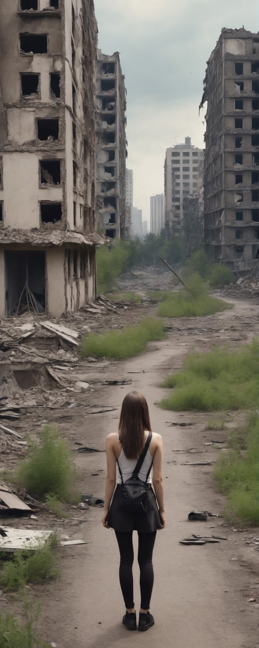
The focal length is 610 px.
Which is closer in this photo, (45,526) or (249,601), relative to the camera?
(249,601)

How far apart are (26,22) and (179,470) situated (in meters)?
24.6

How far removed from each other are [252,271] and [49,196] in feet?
99.6

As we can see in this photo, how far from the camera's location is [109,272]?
160 ft

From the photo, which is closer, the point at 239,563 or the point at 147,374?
the point at 239,563

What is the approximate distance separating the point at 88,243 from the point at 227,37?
3721 cm

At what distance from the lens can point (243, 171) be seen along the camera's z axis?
58719 mm

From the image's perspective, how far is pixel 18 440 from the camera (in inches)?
459

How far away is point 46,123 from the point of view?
28.9 metres

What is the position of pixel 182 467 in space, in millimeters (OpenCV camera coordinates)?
(874, 2358, 9984)

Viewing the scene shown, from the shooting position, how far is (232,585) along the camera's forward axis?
224 inches

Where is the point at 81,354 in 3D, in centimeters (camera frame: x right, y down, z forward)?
(-164, 105, 2086)

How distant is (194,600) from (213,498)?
318cm

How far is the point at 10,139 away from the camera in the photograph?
27.2 meters

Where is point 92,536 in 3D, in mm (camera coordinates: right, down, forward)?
(-439, 2508, 7137)

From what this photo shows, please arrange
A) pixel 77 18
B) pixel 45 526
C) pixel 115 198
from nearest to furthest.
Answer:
pixel 45 526 < pixel 77 18 < pixel 115 198

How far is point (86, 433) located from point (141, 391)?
3775 millimetres

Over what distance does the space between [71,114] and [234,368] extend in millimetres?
17154

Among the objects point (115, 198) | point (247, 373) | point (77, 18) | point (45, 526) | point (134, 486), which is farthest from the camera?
point (115, 198)

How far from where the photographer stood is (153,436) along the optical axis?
15.1 feet

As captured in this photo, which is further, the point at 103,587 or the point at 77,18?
the point at 77,18

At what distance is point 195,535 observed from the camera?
277 inches

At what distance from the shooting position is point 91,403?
15.0 m
